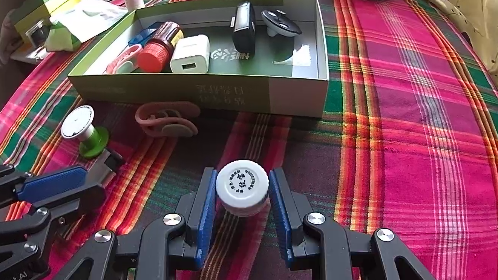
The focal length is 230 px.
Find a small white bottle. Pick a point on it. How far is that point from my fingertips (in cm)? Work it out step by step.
Where the fingertips would meet: pixel (242, 180), depth ≈ 12.9 cm
Small white bottle: pixel (242, 190), depth ≈ 11.0 cm
Ahead = object depth - fingertip depth = 11.0 - 12.9 = -1.9 cm
Right of the fingertips ≈ 0.0 cm
Down from the fingertips ≈ 0.0 cm
Total distance = sqrt(ahead^2 + right^2 + down^2) = sqrt((-1.9)^2 + 0.0^2 + 0.0^2) = 1.9 cm
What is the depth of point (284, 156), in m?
0.144
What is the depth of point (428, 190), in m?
0.107
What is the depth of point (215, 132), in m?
0.164
